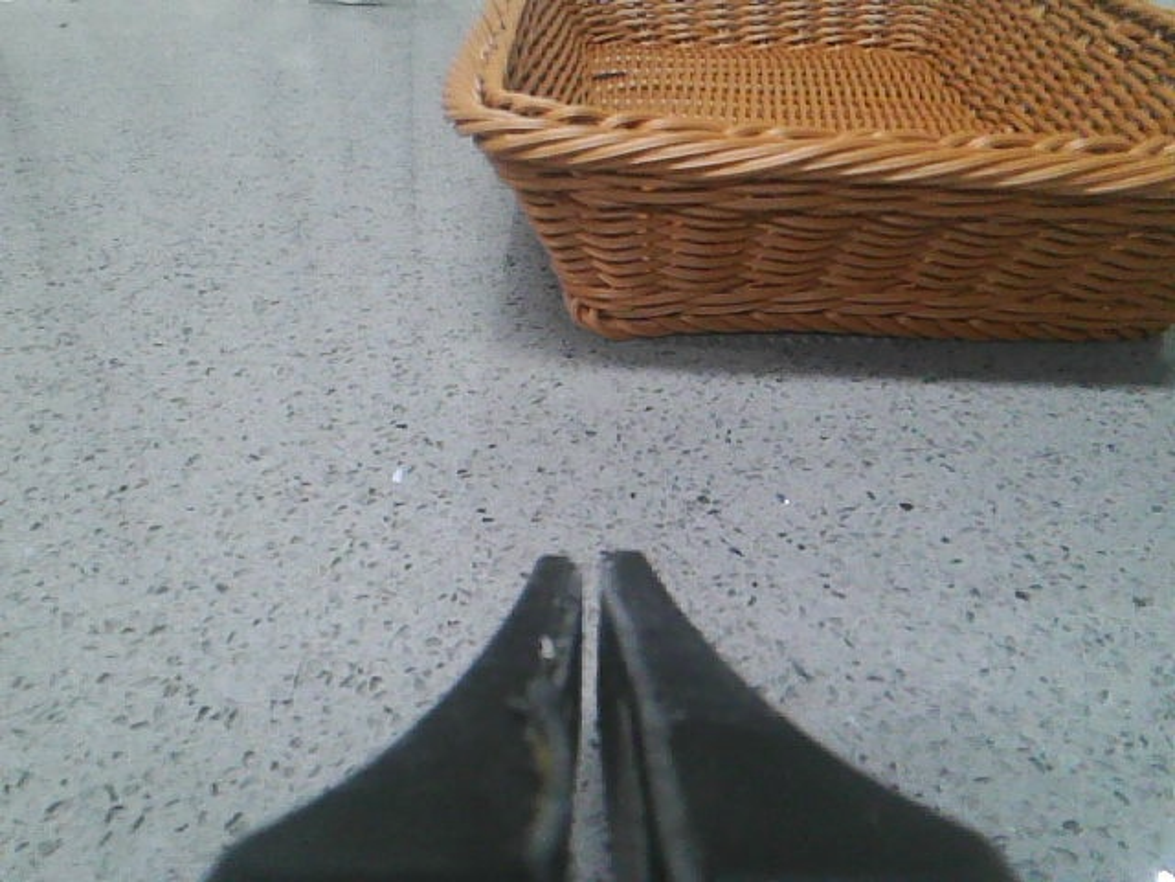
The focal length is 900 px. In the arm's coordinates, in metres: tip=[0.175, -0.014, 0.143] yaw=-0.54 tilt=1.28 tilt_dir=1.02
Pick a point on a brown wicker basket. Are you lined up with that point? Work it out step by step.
Brown wicker basket: pixel (854, 166)
Spot straight below the gripper: (566, 823)
Offset right in the image ≈ 0.055 m
Offset up in the image ≈ 0.112 m
Image right, in the arm's axes = (cos(yaw), sin(yaw)) = (cos(-0.54), sin(-0.54)) = (0.858, -0.514)
Image up, in the arm's axes = (-sin(yaw), cos(yaw)) = (0.514, 0.858)
Move = offset right · image right + offset up · image up = 0.055 · (0.858, -0.514) + 0.112 · (0.514, 0.858) = (0.105, 0.068) m
Goal = tip + move = (0.175, -0.014) + (0.105, 0.068) = (0.280, 0.054) m
Length of the move = √(0.105² + 0.068²) = 0.125 m
Lined up (within 0.02 m)? 0.125 ≥ 0.02, so no
